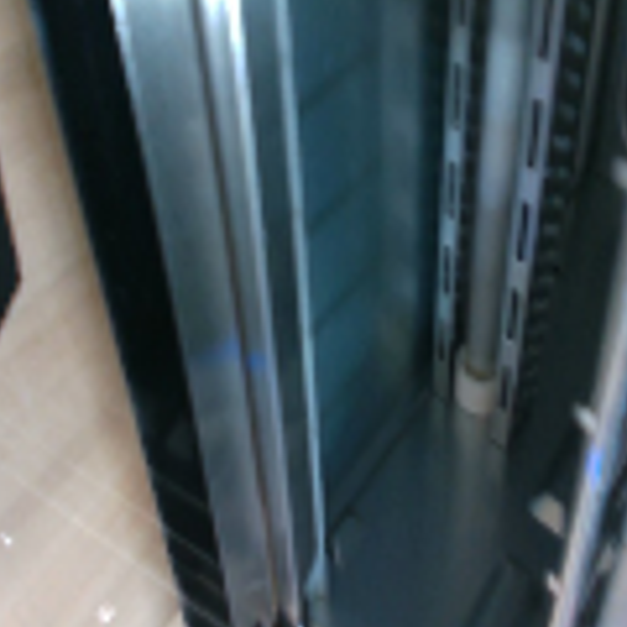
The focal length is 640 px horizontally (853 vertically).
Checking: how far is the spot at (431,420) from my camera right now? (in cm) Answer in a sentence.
It's 22.9 centimeters away.
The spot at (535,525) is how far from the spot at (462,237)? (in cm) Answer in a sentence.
I'd say 7.2 centimeters.
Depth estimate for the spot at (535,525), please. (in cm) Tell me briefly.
Estimated at 20.5 centimeters.
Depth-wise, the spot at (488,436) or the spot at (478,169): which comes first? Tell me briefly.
The spot at (478,169).
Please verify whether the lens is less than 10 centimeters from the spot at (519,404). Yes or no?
No.
